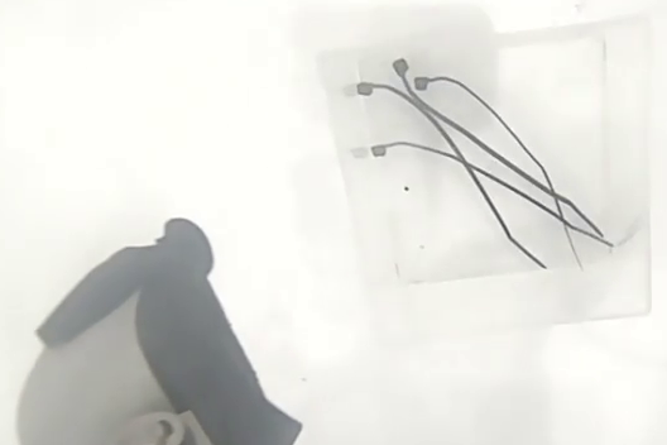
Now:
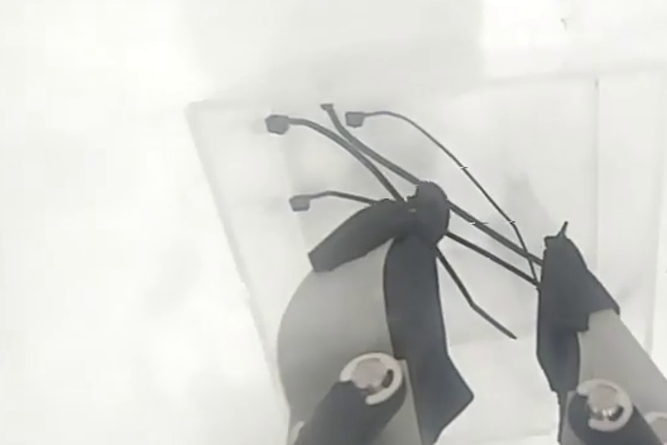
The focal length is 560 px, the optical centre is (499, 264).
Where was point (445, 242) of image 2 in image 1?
[491, 185]
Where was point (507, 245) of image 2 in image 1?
[537, 185]
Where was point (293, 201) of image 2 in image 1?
[374, 149]
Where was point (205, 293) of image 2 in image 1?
[305, 224]
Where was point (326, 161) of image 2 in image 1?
[400, 116]
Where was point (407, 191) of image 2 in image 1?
[462, 144]
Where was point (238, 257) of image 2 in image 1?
[331, 194]
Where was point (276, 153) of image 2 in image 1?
[362, 110]
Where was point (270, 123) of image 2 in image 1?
[360, 87]
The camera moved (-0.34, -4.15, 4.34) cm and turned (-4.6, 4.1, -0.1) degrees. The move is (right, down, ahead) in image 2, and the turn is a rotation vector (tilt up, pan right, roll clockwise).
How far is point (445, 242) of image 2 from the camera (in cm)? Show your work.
In image 1: (491, 185)
Lens distortion: small
With the camera's turn undone = (491, 185) rotated by (4.6, -4.1, 0.1) degrees = (451, 138)
Shift in y = 138 - 242 = -104 px
Pixels from centre = 138 - 264 = -126 px
Depth = (focal length × move down - pixels from centre × move ahead) / shift = (560 × (-4.15) - (-126) × 4.34) / (-104) = (-2324 - (-546.84)) / (-104) = -1777.16 / (-104) = 17.1 cm
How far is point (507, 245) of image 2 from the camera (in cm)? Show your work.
In image 1: (537, 185)
Lens distortion: small
With the camera's turn undone = (537, 185) rotated by (4.6, -4.1, 0.1) degrees = (497, 139)
Shift in y = 139 - 245 = -106 px
Pixels from centre = 139 - 264 = -125 px
Depth = (focal length × move down - pixels from centre × move ahead) / shift = (560 × (-4.15) - (-125) × 4.34) / (-106) = (-2324 - (-542.5)) / (-106) = -1781.5 / (-106) = 16.8 cm
